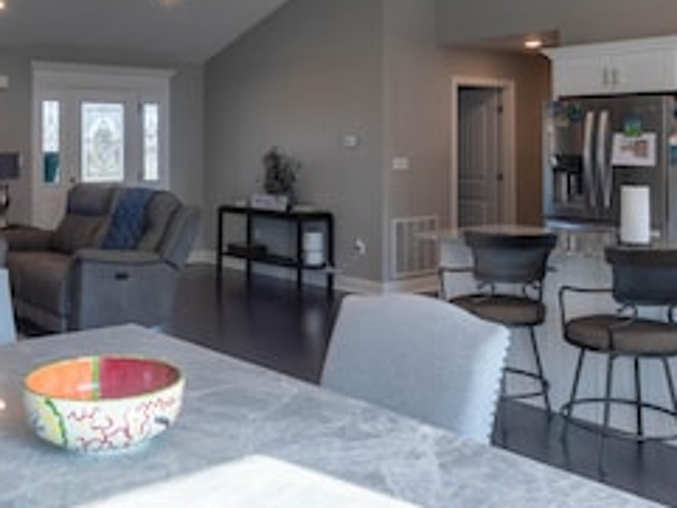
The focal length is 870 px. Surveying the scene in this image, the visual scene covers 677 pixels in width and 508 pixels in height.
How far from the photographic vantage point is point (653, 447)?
4.18 metres

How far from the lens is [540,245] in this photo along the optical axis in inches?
158

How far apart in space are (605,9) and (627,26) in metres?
0.24

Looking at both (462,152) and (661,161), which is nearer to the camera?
(661,161)

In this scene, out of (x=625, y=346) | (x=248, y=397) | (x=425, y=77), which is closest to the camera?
(x=248, y=397)

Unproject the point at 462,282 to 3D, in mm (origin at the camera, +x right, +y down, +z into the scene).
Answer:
(644, 129, 4872)

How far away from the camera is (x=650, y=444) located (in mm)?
4217

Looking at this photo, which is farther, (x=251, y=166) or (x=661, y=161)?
(x=251, y=166)

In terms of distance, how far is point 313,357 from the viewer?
568 centimetres

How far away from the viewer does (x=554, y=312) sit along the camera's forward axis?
4.49 m

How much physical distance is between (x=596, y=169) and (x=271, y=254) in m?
3.45

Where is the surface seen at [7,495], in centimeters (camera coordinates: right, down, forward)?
(-50, 36, 132)

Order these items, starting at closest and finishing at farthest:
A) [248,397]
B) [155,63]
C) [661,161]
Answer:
[248,397]
[661,161]
[155,63]

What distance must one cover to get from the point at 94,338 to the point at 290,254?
625 cm

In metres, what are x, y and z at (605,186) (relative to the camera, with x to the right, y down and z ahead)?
(1.82, -0.50, 6.30)

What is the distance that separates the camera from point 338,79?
8146mm

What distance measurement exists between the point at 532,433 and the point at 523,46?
4.93 meters

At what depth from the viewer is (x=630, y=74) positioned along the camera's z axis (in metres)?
6.16

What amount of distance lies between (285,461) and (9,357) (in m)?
0.95

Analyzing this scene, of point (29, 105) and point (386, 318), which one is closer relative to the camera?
point (386, 318)

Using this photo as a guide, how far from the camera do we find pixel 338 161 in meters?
8.24

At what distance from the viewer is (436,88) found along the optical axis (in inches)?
320

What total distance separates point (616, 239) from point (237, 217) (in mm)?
5513
